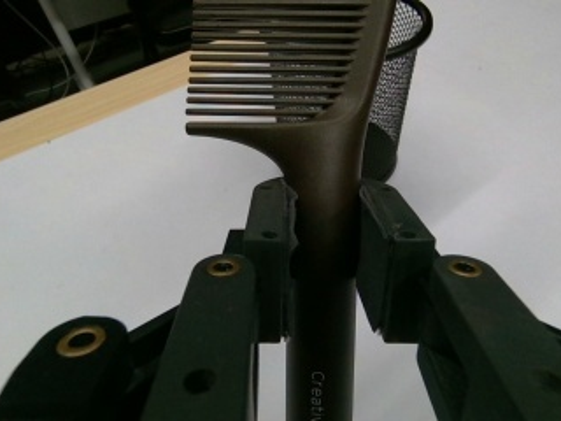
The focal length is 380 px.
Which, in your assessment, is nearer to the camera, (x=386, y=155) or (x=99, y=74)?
(x=386, y=155)

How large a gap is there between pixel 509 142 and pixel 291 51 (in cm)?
24.7

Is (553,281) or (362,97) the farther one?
(553,281)

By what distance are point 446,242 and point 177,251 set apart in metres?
0.16

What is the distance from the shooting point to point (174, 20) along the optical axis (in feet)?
3.29

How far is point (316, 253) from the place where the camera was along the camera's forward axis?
0.284ft

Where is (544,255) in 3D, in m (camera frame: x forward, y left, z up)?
(0.206, -0.148, -0.025)

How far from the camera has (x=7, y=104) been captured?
1.48 metres

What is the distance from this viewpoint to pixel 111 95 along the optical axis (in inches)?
14.99

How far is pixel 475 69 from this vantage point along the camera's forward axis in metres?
0.33

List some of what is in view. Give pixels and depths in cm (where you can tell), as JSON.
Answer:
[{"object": "comb", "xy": [311, 113], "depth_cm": 8.2}, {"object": "mesh cup", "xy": [397, 83]}]

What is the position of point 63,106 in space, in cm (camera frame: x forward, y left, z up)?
(37.5, 20.9, 10.1)

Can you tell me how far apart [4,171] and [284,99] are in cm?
28.7

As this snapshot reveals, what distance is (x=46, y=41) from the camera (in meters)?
1.54

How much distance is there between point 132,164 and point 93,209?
0.148ft

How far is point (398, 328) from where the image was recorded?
0.247 feet

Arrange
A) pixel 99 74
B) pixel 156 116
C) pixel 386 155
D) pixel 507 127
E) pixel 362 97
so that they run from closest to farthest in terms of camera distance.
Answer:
pixel 362 97 → pixel 386 155 → pixel 507 127 → pixel 156 116 → pixel 99 74

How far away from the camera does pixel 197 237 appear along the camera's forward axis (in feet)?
0.76
